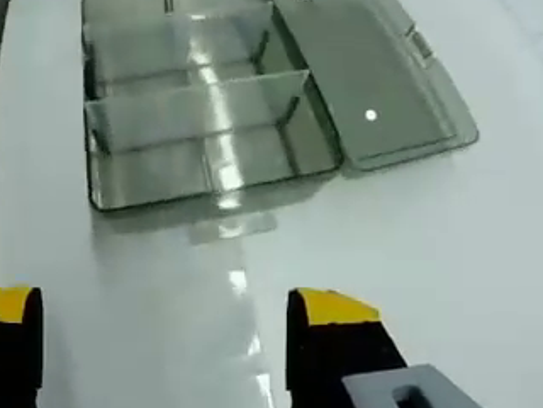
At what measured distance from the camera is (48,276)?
16.2 cm

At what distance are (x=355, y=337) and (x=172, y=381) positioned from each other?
4.50 inches

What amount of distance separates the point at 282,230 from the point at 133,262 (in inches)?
3.20

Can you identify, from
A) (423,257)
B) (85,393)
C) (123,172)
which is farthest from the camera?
(423,257)

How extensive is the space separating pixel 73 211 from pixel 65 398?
0.346 ft

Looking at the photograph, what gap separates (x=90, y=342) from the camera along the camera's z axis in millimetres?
157

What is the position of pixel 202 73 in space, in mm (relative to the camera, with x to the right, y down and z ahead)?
(-43, -85, 220)

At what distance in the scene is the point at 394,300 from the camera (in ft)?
0.652

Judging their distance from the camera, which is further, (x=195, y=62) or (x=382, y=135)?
(x=195, y=62)

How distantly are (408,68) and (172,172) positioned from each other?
175 millimetres

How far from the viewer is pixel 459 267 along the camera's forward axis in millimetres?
214

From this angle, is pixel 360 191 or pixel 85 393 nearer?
pixel 85 393

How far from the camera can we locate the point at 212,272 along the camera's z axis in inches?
7.22

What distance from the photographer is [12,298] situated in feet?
0.257

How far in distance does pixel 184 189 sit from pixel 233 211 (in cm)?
2.9

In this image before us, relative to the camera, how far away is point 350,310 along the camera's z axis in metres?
0.098

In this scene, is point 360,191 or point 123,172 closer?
point 123,172

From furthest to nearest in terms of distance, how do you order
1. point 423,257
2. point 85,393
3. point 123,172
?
point 423,257, point 123,172, point 85,393

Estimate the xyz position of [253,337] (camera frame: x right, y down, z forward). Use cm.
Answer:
(-0.6, 6.9, 17.7)

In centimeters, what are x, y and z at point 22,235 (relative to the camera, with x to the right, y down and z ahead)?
(-13.4, 2.3, 16.4)

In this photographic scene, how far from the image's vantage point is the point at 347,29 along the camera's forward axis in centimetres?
22.7

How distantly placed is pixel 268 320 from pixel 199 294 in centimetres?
3.8

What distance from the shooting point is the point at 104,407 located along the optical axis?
14.9 centimetres
